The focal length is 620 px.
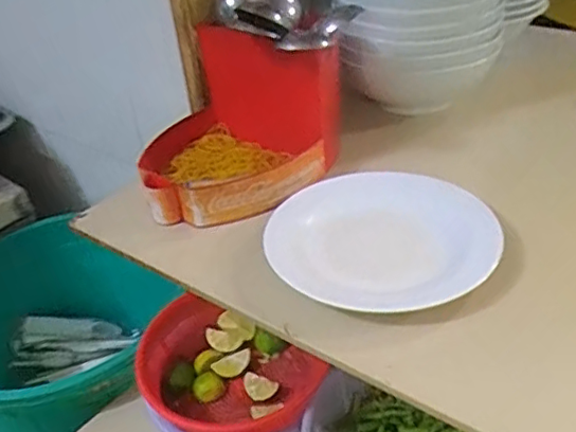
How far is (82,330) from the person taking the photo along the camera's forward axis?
38.72 inches

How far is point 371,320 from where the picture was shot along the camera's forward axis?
45.9 cm

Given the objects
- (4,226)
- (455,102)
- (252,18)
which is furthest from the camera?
(4,226)

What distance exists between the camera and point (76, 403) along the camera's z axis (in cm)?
101.2

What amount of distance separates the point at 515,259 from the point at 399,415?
20.4 centimetres

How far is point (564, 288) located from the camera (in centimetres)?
48.8

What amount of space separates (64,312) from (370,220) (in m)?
0.619

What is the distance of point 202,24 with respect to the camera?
2.206ft

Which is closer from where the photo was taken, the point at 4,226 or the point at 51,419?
the point at 4,226

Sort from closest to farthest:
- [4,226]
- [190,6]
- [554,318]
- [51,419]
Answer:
[554,318], [190,6], [4,226], [51,419]

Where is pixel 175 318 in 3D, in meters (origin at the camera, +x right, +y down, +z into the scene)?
(-0.121, 0.109, 0.661)

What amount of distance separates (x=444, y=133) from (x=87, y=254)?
0.578 meters

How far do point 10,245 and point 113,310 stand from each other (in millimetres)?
195

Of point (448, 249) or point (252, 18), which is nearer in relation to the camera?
point (448, 249)

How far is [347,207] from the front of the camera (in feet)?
1.872

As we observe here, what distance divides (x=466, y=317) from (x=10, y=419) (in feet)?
2.690

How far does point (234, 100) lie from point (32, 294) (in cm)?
50.3

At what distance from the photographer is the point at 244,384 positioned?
64.0 cm

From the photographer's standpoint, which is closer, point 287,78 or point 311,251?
point 311,251

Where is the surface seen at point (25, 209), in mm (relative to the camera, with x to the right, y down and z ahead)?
(-392, -10, 925)

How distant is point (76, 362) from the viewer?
958 millimetres

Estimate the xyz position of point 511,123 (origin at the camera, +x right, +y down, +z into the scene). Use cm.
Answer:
(26.5, -11.0, 73.2)

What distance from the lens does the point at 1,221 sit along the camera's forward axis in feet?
2.981
